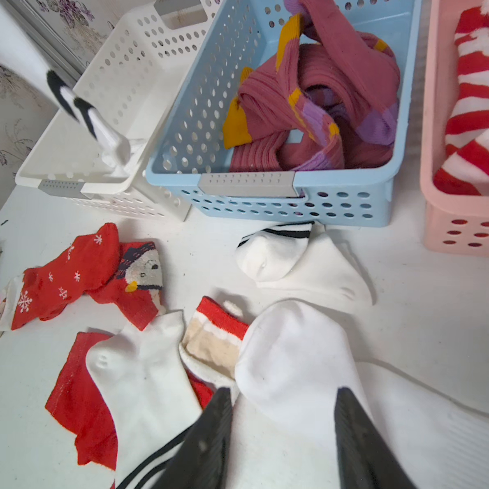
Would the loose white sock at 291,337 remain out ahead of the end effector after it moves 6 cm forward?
Yes.
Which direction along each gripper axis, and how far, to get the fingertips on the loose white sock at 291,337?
Right 0.9 cm, down 7.2 cm, forward 10.4 cm.
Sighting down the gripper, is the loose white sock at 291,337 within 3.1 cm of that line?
No.
